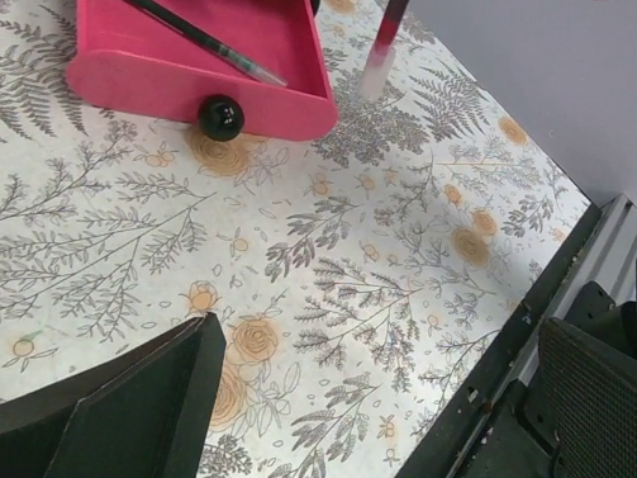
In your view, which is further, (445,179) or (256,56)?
(445,179)

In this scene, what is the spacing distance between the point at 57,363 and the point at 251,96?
205 mm

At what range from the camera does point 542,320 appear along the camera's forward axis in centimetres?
44.9

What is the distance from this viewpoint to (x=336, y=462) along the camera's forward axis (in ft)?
0.991

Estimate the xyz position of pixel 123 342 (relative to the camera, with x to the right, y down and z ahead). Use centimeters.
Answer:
(-9.8, 5.3, 29.0)

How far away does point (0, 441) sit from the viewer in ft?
0.226

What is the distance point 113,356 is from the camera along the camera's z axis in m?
0.285

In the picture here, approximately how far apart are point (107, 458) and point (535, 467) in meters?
0.345

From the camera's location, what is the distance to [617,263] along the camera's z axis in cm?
55.4

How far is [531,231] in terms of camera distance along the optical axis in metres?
0.513

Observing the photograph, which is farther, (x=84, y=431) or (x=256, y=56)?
(x=256, y=56)

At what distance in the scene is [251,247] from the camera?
0.358 meters

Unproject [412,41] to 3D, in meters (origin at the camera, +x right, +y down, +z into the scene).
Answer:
(0.107, -0.221, 0.607)

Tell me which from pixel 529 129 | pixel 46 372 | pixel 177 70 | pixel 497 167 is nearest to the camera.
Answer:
pixel 46 372

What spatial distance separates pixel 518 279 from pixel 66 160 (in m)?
0.356

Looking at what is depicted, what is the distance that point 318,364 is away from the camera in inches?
13.05

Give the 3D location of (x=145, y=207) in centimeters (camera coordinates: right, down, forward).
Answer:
(-10.2, -1.9, 34.1)

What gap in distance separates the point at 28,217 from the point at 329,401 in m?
0.192

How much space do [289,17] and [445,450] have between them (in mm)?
370

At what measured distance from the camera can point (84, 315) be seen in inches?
11.42

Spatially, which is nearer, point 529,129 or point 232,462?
point 232,462

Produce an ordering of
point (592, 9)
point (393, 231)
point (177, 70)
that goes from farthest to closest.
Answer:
1. point (592, 9)
2. point (393, 231)
3. point (177, 70)

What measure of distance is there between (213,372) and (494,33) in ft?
2.124
